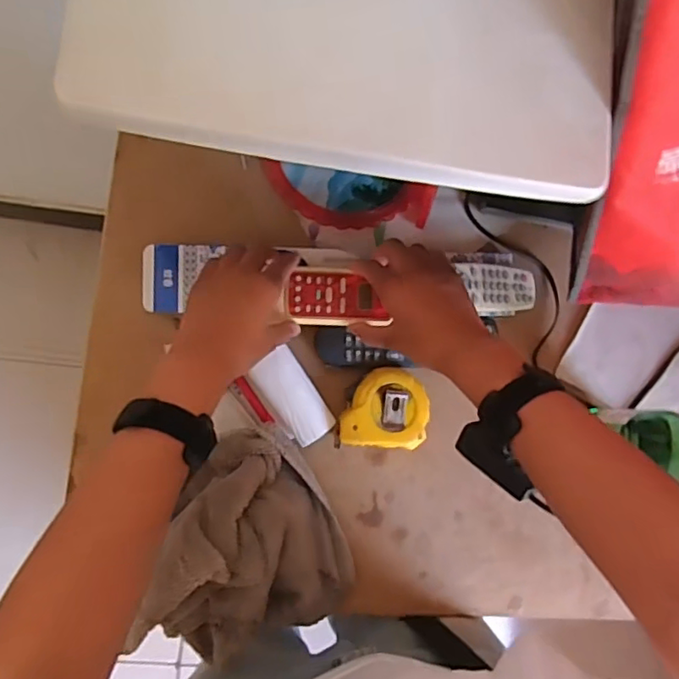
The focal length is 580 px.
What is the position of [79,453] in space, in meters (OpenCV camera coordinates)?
(-0.236, 0.103, 0.525)

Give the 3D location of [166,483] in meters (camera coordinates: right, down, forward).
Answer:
(-0.112, 0.093, 0.375)

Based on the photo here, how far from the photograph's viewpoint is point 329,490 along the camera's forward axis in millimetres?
565

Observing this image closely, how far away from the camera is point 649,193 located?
0.439 m

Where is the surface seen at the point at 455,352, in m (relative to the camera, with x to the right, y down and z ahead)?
(0.092, 0.010, 0.458)

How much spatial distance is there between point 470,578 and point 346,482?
0.514 ft

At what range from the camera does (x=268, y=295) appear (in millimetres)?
471

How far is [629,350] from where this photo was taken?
65.6 centimetres

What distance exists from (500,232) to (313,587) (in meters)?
0.407

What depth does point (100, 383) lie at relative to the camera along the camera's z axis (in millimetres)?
534

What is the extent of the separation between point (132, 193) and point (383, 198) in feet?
0.817

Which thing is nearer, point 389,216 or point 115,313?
point 115,313

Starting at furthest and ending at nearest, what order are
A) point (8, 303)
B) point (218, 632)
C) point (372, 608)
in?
point (8, 303) → point (372, 608) → point (218, 632)

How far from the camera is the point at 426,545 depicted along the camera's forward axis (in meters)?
0.580

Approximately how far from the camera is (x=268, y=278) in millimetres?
470

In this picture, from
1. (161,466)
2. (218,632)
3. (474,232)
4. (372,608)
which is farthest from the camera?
(474,232)

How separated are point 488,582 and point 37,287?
49.28 inches

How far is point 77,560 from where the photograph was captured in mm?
327

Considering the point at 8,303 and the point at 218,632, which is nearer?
the point at 218,632

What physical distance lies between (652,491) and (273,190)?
1.388 feet

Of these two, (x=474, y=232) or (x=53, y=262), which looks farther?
(x=53, y=262)

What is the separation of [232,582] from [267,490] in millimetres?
78

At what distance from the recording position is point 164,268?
54.4 cm
